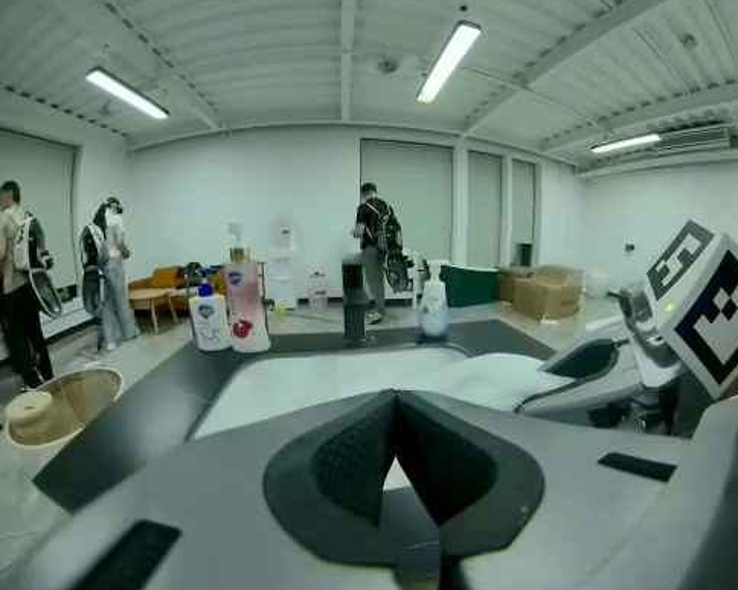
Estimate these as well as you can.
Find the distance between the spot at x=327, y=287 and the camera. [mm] 3515 mm
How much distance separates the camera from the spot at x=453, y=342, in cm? 47.8 cm
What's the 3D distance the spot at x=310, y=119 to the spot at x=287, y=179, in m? 0.917 m
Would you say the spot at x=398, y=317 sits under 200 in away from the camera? Yes
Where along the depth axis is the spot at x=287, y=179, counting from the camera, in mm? 3084 mm
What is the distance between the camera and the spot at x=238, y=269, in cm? 40.7 cm
